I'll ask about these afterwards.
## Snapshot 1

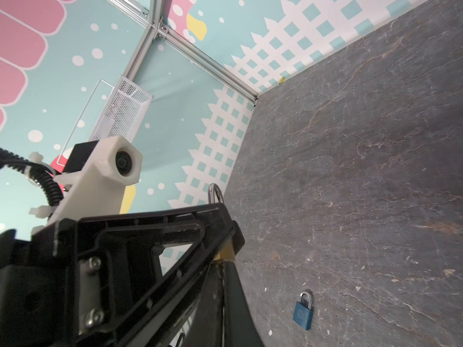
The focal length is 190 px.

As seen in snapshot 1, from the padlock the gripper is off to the left.
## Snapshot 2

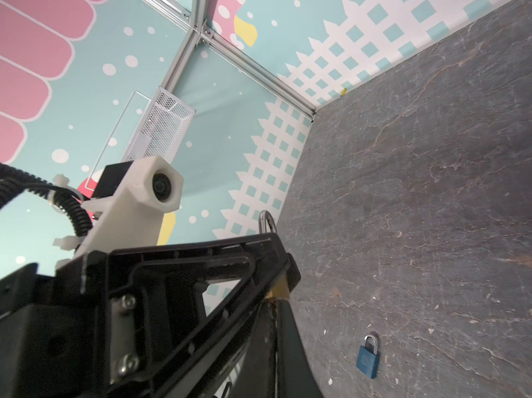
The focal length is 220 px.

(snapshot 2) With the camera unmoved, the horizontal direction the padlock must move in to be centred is left.
